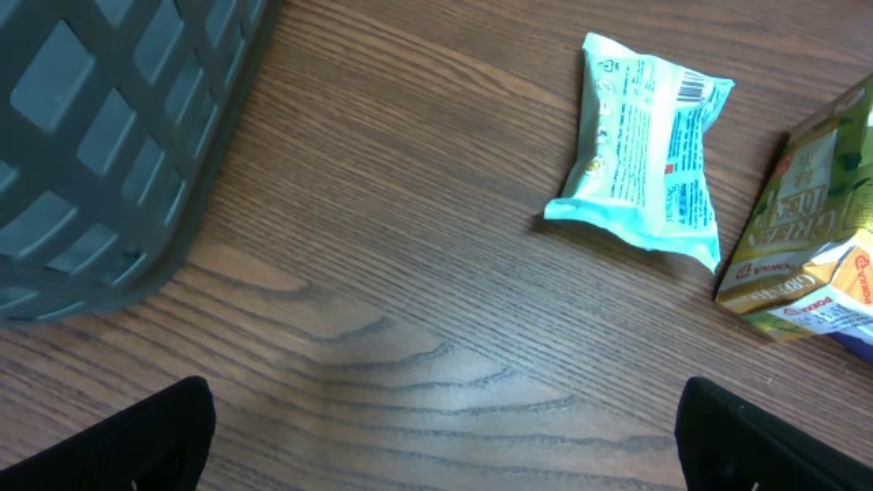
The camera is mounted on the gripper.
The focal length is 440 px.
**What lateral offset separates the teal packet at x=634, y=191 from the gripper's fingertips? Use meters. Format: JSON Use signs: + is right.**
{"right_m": 0.095}

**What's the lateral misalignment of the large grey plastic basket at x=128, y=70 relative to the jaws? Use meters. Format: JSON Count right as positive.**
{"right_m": -0.086}

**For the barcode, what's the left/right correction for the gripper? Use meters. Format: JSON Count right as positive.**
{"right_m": 0.139}

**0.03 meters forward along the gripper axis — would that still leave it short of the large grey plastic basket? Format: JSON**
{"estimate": true}

